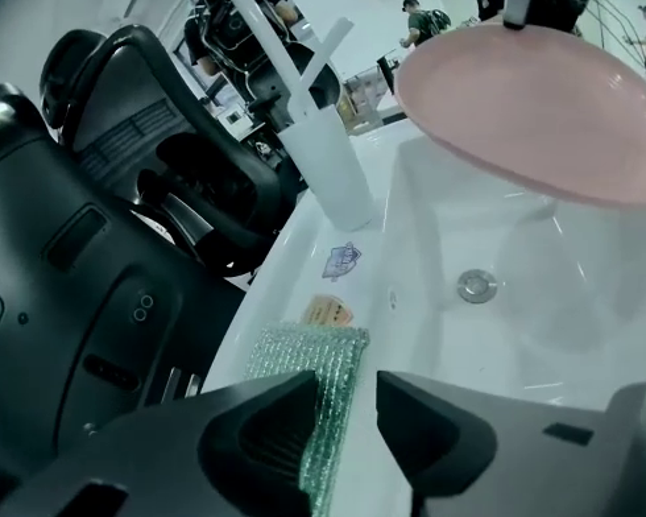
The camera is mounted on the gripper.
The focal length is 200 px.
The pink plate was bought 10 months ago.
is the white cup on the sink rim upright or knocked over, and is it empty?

Upright, with white sticks in it

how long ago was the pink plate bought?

10 months ago

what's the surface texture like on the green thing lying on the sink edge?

It has a shiny, bumpy texture all over.

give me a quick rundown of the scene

A gripper is over a white sink with a pink plate held above the basin. A white cup with sticks in it, two small flat pieces and a shiny green item sit along the sink edge. Black office chairs, other equipment and a person are in the background.

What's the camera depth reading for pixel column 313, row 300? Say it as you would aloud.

Sixteen centimetres

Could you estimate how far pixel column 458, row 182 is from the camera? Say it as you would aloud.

Twenty-nine centimetres

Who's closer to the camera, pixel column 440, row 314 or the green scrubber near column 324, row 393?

The green scrubber near column 324, row 393

